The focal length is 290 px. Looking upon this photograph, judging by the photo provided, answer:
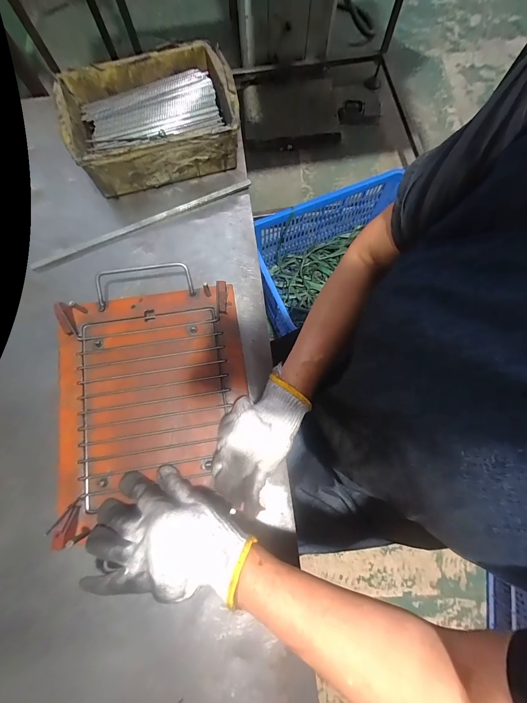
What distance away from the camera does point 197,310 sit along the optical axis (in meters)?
0.419

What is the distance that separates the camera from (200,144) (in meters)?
0.422

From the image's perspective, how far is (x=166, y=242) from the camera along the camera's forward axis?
448mm

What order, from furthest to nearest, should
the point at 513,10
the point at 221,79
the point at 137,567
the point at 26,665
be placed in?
the point at 513,10 > the point at 221,79 > the point at 26,665 > the point at 137,567

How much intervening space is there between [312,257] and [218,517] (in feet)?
3.352

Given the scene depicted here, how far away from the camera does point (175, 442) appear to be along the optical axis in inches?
14.73

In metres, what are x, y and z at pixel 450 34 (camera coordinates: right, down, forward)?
(0.877, -1.486, 1.362)

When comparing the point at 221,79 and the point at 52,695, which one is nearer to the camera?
the point at 52,695

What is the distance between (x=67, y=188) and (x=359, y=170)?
4.076 ft

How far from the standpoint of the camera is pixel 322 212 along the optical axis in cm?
104.3

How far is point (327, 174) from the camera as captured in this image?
1.287m

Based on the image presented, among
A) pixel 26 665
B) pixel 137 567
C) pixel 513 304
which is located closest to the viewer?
pixel 513 304

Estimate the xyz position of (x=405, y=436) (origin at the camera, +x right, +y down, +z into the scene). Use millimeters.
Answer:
(117, 70, 240)

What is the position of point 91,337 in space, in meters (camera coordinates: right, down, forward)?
(-0.238, -0.019, 0.401)

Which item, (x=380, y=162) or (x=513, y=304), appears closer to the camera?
(x=513, y=304)

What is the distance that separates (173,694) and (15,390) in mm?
412

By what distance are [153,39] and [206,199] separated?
4.894 feet

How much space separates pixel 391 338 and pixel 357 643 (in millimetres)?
240

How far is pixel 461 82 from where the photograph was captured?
1.334 metres

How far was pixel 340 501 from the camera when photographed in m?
0.475

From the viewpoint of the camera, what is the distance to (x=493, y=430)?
0.177 metres

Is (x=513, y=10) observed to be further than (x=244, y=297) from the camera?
Yes

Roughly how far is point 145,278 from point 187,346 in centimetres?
13.2
